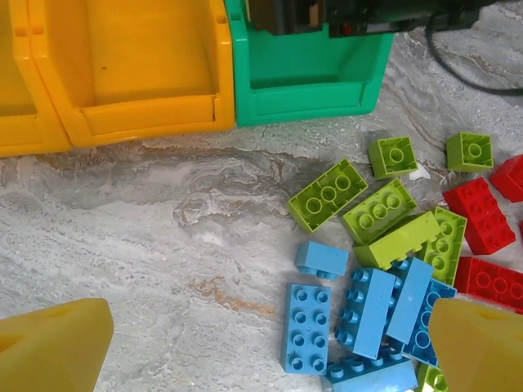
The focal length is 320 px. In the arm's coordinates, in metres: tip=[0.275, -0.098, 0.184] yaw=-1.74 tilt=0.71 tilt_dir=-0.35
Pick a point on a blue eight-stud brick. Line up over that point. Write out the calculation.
Blue eight-stud brick: pixel (307, 326)
Going straight down, the gripper lands at: (237, 292)
Gap right in the image ≈ 0.052 m
Gap up in the image ≈ -0.024 m
Image right, in the arm's axes = (cos(yaw), sin(yaw)) = (cos(-1.74), sin(-1.74)) = (-0.168, -0.986)
Image up, in the arm's axes = (-sin(yaw), cos(yaw)) = (0.986, -0.168)
Move = gap right × image right + gap up × image up = 0.052 × (-0.168, -0.986) + (-0.024) × (0.986, -0.168) = (-0.032, -0.047) m
Target = tip + move = (0.275, -0.098) + (-0.032, -0.047) = (0.243, -0.145) m
Distance to move = √((-0.032)² + (-0.047)²) = 0.057 m
Lined up already (within 0.02 m)? 0.057 ≥ 0.02, so no
